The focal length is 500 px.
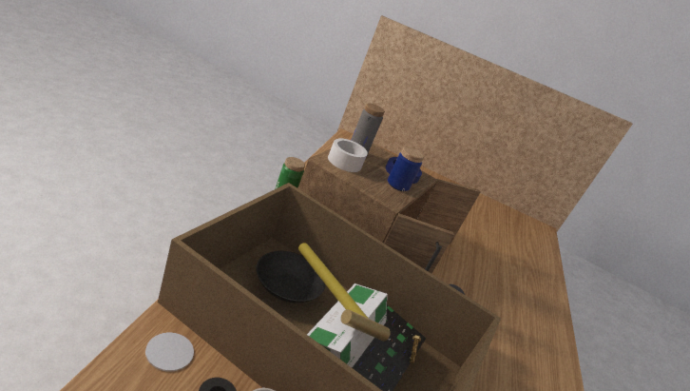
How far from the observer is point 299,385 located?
899 mm

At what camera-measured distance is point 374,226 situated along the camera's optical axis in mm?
1294

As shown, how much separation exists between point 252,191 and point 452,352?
1877mm

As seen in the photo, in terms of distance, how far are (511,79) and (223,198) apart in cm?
157.3

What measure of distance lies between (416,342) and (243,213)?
47.5cm

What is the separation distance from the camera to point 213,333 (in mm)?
972

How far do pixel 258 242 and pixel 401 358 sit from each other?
1.535 ft

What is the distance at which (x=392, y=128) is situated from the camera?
211.2 centimetres

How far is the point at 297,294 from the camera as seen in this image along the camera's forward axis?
1.19 m

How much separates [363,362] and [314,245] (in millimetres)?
370

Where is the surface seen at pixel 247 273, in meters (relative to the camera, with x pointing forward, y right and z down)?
(1.195, -0.234, 0.187)

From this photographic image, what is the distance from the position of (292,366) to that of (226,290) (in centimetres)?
18.2

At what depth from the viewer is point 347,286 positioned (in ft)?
4.19

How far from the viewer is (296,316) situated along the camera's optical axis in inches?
44.65

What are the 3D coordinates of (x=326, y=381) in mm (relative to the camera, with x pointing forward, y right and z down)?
(864, -33, 320)

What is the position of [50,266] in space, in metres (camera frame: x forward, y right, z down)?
(1.902, -1.137, 0.276)

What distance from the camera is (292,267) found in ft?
4.10

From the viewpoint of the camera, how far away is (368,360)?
3.332 feet
